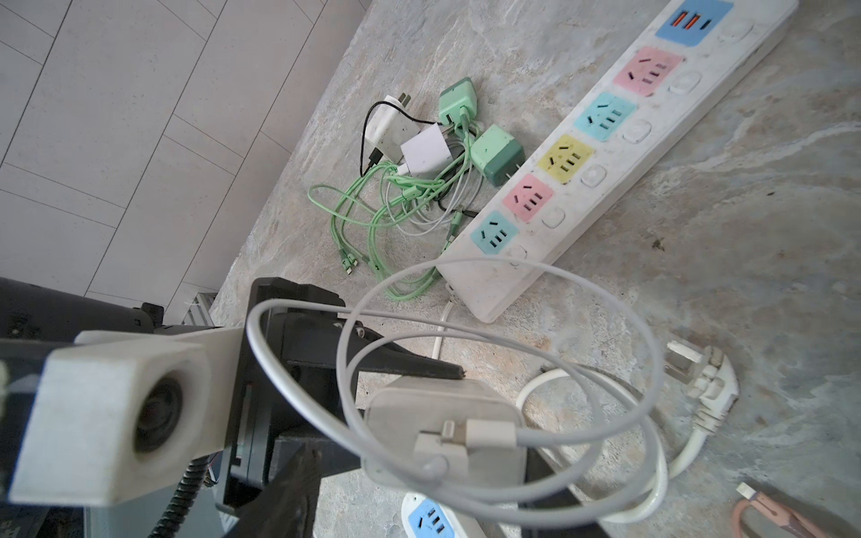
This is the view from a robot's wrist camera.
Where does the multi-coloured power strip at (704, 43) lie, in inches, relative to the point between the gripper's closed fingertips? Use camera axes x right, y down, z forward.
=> 8.6, -8.8, 5.2
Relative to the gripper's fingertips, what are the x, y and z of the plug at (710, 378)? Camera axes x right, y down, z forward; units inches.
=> 7.1, 0.0, 3.5
